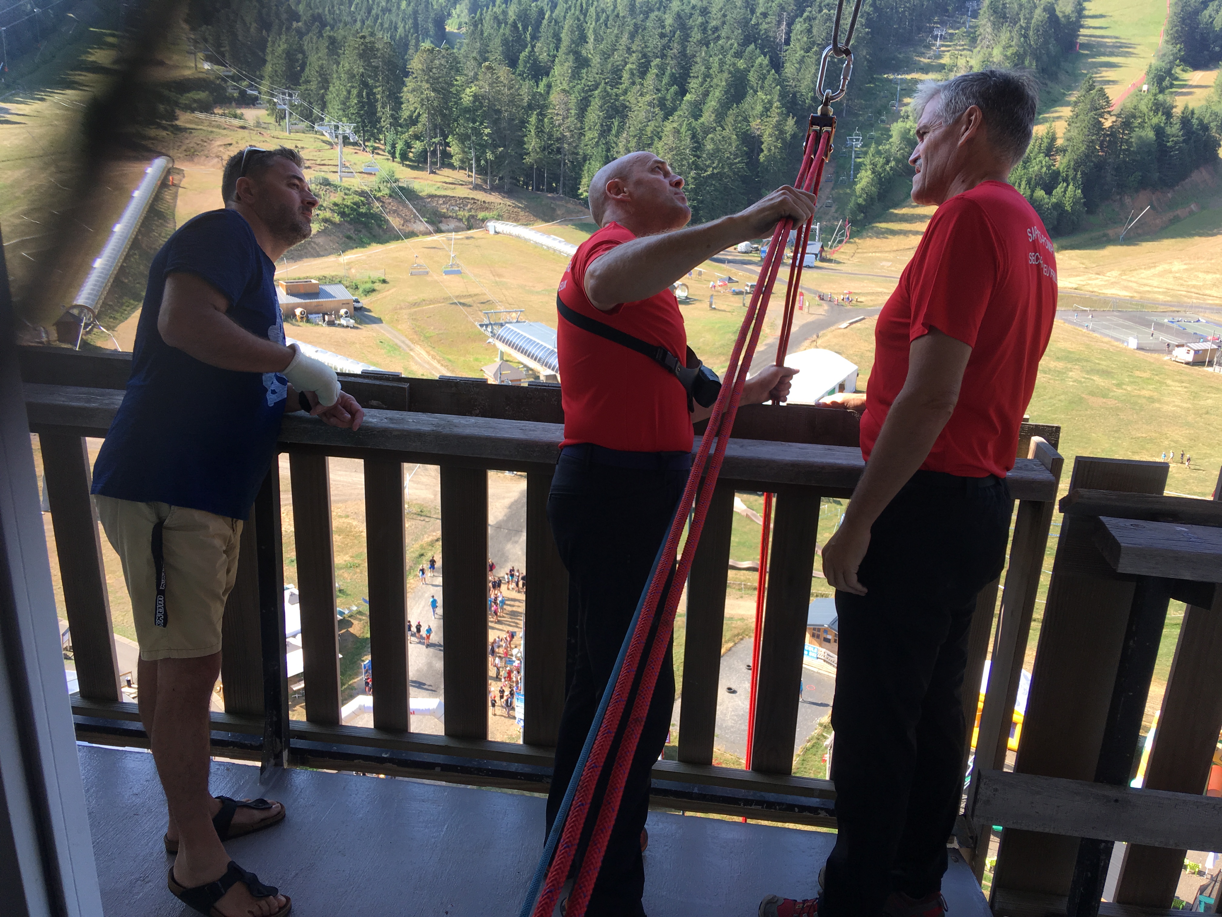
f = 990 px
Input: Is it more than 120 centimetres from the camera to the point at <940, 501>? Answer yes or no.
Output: Yes.
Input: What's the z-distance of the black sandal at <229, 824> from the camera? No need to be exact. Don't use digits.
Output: Two hundred thirty-four centimetres.
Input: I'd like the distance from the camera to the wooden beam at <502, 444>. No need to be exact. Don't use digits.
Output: Two hundred twenty-six centimetres.
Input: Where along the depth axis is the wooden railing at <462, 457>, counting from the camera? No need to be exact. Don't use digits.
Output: Two hundred thirty-five centimetres.
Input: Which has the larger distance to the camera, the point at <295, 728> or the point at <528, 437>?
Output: The point at <295, 728>.
